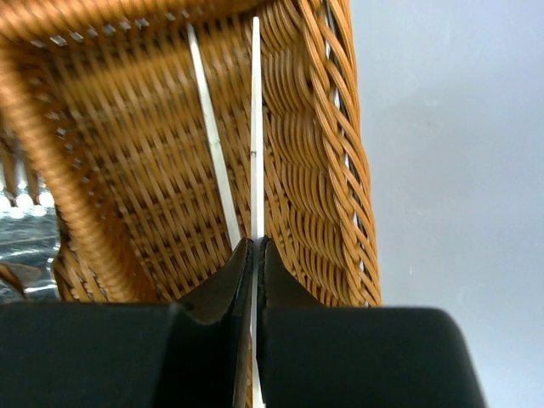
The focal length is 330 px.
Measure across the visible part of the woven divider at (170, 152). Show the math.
Actual size ~ 11.3 cm
Edges: (27, 152), (363, 152)
Size in the image = 363 - 27 = 336 px
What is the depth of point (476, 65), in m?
0.149
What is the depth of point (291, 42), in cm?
12.6
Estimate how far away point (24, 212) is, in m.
0.128
